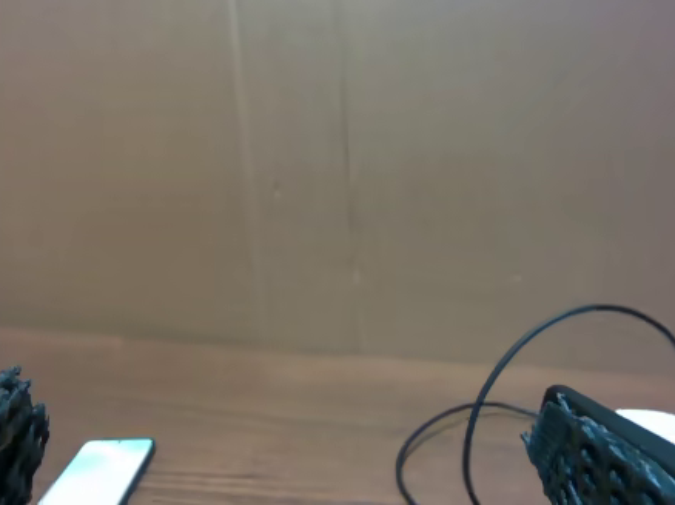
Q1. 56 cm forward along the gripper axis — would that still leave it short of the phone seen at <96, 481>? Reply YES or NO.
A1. NO

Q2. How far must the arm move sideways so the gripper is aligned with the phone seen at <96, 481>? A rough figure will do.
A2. 18 cm left.

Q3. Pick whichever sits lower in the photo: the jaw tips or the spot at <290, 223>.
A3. In the photo, the jaw tips appear lower than the spot at <290, 223>.

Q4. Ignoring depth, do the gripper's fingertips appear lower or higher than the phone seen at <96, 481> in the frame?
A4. In the frame, the gripper's fingertips appear higher than the phone seen at <96, 481>.

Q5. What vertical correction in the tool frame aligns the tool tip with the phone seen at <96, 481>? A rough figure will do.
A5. Moving 32 cm down aligns it.

